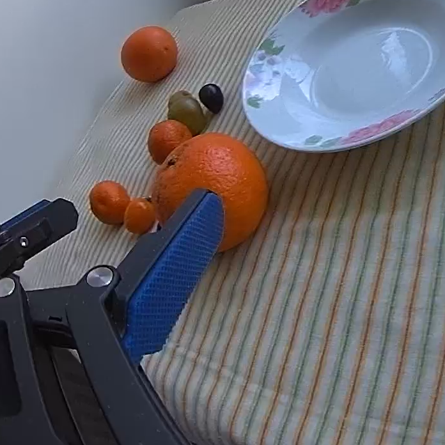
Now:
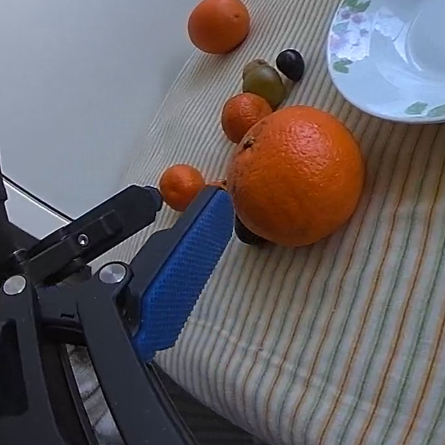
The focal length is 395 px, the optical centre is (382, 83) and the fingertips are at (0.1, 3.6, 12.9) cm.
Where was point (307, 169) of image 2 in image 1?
[219, 184]
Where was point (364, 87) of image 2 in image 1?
[272, 121]
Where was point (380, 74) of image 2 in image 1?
[286, 111]
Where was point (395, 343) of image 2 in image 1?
[291, 338]
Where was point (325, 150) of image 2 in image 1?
[235, 170]
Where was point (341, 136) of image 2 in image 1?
[249, 160]
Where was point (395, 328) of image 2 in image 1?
[291, 325]
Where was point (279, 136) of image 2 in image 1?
[197, 156]
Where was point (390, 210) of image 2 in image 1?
[288, 225]
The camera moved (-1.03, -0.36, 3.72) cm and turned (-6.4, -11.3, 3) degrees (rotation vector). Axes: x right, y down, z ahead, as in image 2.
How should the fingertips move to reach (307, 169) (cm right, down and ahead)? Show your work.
Match in image 1: (219, 184)
Lens distortion: too large to triangulate
Depth ≈ 17.0 cm
Right of the camera = (x - centre x) · depth / focal length = (307 - 382) · 17.0 / 395 = -3.2 cm
Down from the camera = (y - centre y) · depth / focal length = (169 - 83) · 17.0 / 395 = 3.7 cm
From the fingertips = (right, down, depth) - fingertips = (-3.2, 3.7, 17.0) - (0.1, 3.6, 12.9) = (-3.3, 0.1, 4.1) cm
If I closed now, would that point be between the fingertips? no
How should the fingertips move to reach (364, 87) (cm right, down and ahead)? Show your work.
Match in image 1: (272, 121)
Lens distortion: too large to triangulate
Depth ≈ 21.7 cm
Right of the camera = (x - centre x) · depth / focal length = (364 - 382) · 21.7 / 395 = -1.0 cm
Down from the camera = (y - centre y) · depth / focal length = (87 - 83) · 21.7 / 395 = 0.2 cm
From the fingertips = (right, down, depth) - fingertips = (-1.0, 0.2, 21.7) - (0.1, 3.6, 12.9) = (-1.1, -3.4, 8.8) cm
If I closed now, would that point be between the fingertips? no
